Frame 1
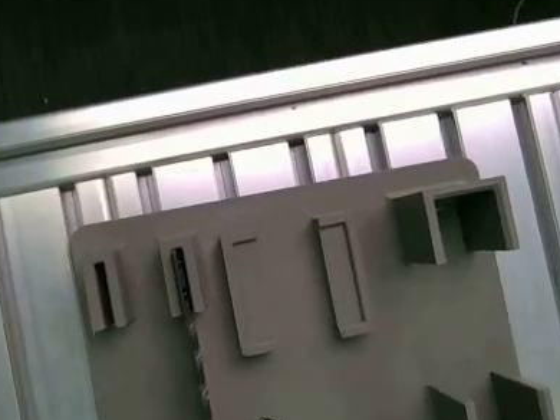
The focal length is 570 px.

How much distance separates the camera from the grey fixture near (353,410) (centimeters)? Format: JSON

{"result_cm": 28.3}

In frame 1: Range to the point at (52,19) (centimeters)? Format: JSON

{"result_cm": 106.0}

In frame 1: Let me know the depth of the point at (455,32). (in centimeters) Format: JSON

{"result_cm": 119.3}

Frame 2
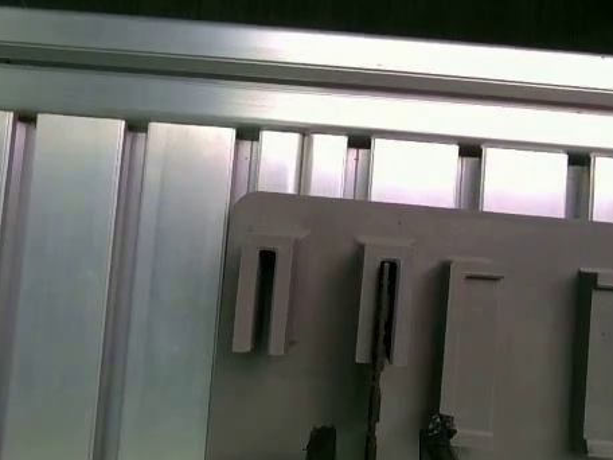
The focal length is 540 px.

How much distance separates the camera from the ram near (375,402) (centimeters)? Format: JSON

{"result_cm": 15.9}

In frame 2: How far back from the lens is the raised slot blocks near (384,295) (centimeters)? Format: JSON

{"result_cm": 15.5}

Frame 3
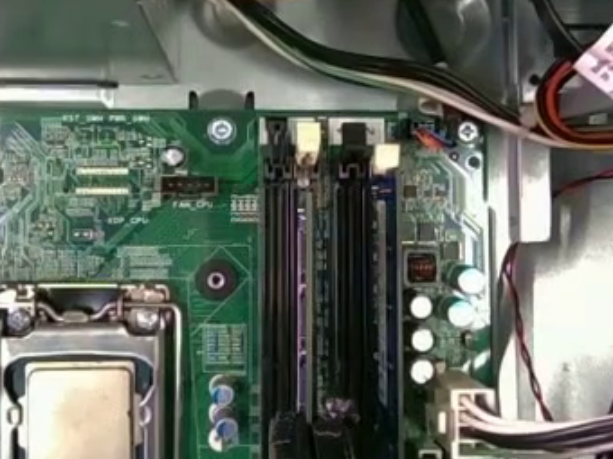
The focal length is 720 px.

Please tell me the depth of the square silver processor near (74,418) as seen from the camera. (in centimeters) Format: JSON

{"result_cm": 20.0}

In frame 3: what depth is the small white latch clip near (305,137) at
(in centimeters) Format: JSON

{"result_cm": 19.3}

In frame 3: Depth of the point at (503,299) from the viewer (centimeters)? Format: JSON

{"result_cm": 22.8}

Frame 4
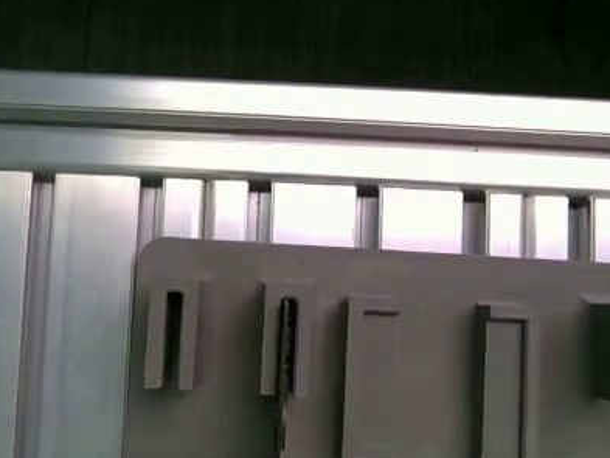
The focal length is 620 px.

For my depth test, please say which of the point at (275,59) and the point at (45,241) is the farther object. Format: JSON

{"result": "point at (275,59)"}

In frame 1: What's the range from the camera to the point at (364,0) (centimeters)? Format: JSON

{"result_cm": 116.3}

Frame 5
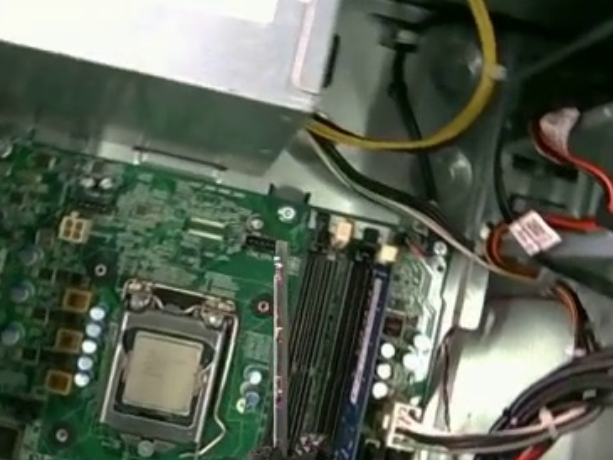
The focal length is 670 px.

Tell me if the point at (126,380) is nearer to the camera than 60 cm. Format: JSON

{"result": true}

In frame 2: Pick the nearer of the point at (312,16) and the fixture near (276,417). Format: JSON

{"result": "fixture near (276,417)"}

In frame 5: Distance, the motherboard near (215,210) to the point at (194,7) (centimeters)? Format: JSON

{"result_cm": 14.9}

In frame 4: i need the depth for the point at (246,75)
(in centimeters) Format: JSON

{"result_cm": 105.5}

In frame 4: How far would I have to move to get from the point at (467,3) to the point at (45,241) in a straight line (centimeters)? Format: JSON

{"result_cm": 105.4}

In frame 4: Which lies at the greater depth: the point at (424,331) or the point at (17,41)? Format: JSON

{"result": "point at (17,41)"}

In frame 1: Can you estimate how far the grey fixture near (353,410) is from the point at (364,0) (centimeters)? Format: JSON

{"result_cm": 102.7}

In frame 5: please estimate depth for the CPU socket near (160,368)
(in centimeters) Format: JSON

{"result_cm": 29.0}

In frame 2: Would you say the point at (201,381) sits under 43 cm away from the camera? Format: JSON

{"result": true}

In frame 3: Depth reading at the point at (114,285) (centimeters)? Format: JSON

{"result_cm": 20.4}

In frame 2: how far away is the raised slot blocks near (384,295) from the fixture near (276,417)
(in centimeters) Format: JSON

{"result_cm": 6.0}

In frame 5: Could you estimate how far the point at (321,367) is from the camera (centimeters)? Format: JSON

{"result_cm": 30.1}

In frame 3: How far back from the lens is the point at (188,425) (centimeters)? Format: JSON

{"result_cm": 21.0}

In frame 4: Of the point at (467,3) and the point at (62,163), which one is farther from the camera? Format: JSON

{"result": "point at (467,3)"}

